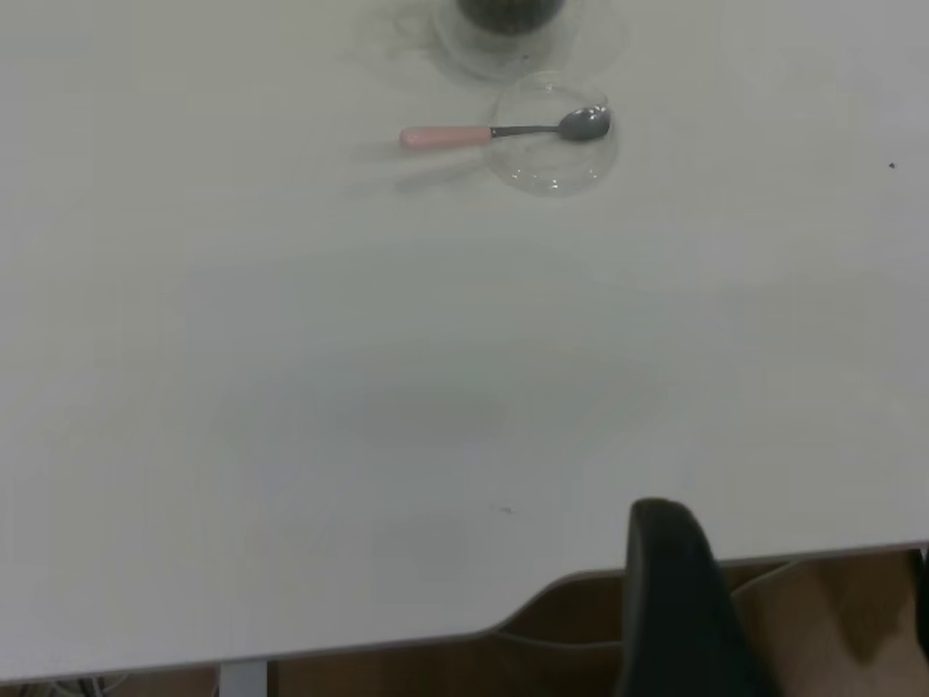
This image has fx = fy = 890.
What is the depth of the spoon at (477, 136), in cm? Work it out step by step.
Real span ≈ 13.4 cm
Opposite edges: (404, 145), (611, 121)
Span in the image = √((611 − 404)² + (145 − 121)²) = 208 px
Distance from the camera = focal length × real span ÷ span in the image = 890 × 13.4 ÷ 208 = 57.3 cm
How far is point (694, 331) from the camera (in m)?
0.522
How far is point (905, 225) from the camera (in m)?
0.553
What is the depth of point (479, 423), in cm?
49.4
